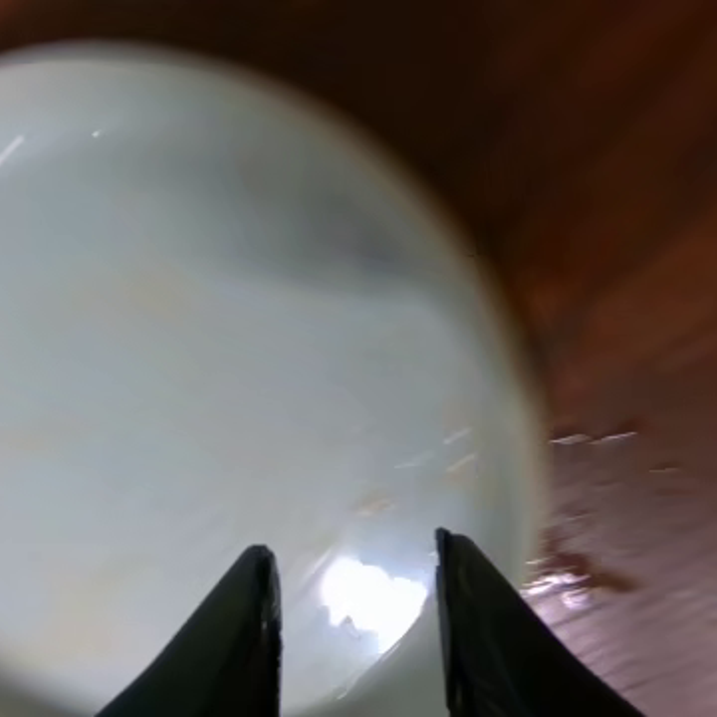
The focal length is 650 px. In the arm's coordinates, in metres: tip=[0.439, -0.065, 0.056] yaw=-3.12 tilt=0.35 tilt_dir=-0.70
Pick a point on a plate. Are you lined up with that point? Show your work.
Plate: at (132, 341)
Spot straight below the gripper: (408, 456)
Error right in the image ≈ -0.068 m
Error up in the image ≈ 0.024 m
Image right, in the arm's axes = (cos(yaw), sin(yaw)) = (cos(-3.12), sin(-3.12)) = (-1.000, -0.022)
Image up, in the arm's axes = (-sin(yaw), cos(yaw)) = (0.022, -1.000)
Move = error right × image right + error up × image up = -0.068 × (-1.000, -0.022) + 0.024 × (0.022, -1.000) = (0.069, -0.023) m
Target = tip + move = (0.439, -0.065) + (0.069, -0.023) = (0.508, -0.088) m
Distance to move = √(0.069² + (-0.023)²) = 0.073 m
Lined up (within 0.02 m)? 0.073 ≥ 0.02, so no
